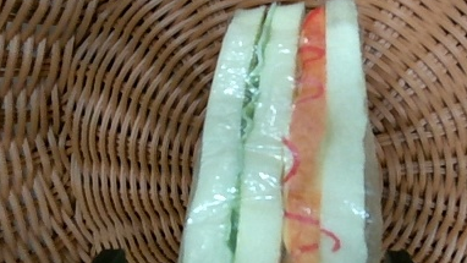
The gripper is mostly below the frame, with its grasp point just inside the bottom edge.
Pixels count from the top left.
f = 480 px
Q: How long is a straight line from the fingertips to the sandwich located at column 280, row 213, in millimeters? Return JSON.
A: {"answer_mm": 41}
